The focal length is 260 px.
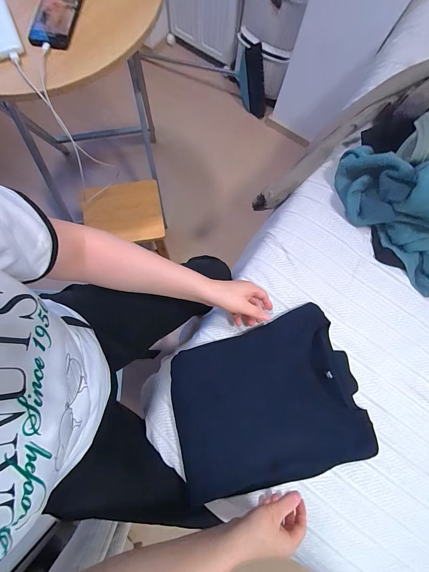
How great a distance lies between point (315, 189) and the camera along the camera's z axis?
26.25 inches

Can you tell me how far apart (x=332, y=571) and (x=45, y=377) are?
1.957 ft

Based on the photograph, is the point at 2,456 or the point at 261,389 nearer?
the point at 2,456

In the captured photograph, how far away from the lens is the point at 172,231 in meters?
1.299

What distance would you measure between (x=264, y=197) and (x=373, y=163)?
0.236 meters

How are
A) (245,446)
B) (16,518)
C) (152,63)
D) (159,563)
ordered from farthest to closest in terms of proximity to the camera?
(152,63), (245,446), (159,563), (16,518)

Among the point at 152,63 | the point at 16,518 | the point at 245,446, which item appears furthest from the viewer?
the point at 152,63

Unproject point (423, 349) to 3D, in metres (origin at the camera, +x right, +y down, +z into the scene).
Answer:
(0.443, 0.139, 0.560)

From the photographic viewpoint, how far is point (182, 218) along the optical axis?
1304 millimetres

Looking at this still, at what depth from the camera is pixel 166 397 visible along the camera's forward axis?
0.504 meters

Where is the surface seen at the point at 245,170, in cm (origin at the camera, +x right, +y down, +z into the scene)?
(18.7, -71.7, 171.8)

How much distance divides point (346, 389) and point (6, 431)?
20.94 inches

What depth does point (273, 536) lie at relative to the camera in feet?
1.157

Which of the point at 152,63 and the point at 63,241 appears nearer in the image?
the point at 63,241

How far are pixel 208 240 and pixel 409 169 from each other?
862mm

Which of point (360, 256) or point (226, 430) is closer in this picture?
point (226, 430)

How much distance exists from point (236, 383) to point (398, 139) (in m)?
0.651

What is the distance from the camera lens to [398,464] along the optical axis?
0.486 metres

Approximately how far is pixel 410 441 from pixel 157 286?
0.574m

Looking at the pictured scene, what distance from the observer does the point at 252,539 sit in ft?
1.122

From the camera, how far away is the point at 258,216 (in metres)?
1.240

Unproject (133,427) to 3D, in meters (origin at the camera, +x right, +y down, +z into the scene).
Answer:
(-0.182, 0.320, 0.545)

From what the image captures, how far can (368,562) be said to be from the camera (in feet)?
1.426
